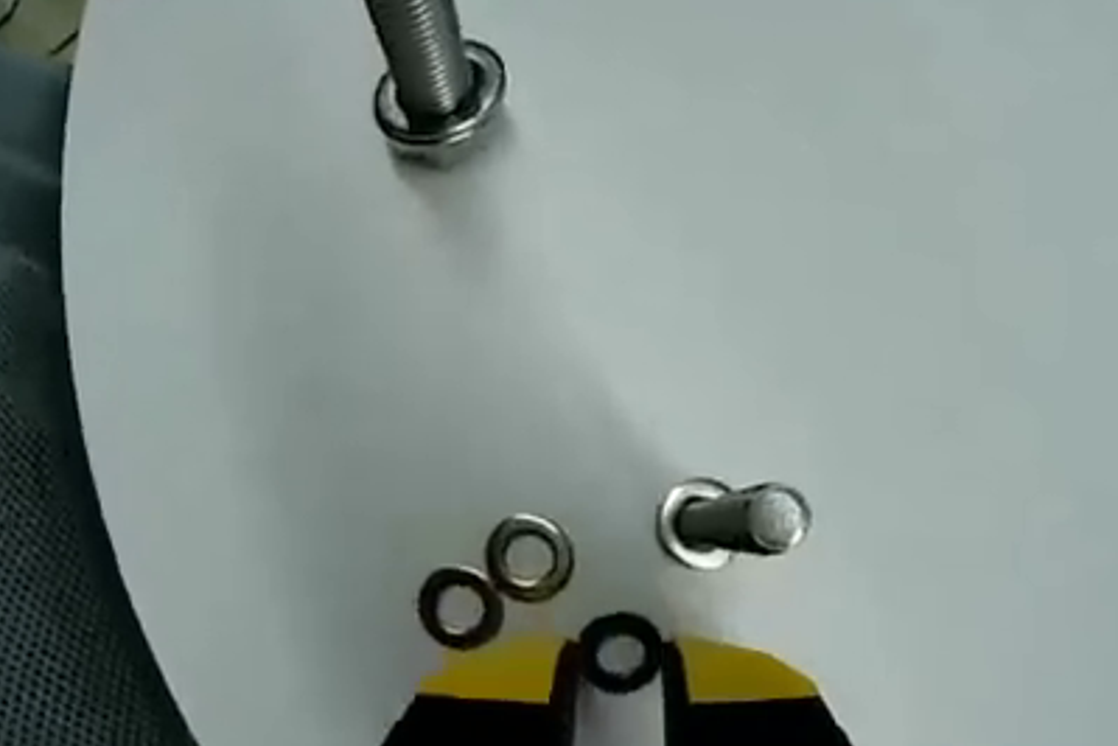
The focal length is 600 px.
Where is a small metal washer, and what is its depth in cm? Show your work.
Location: (514, 531)
Opposite edges: (486, 558), (573, 558)
Apparent size = 573 − 486 = 87 px
Actual size ≈ 2.0 cm
Depth = focal length × actual size / apparent size = 600 × 2.0 / 87 = 13.8 cm
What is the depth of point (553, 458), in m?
0.135
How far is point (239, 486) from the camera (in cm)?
13.1
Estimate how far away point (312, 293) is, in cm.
14.4
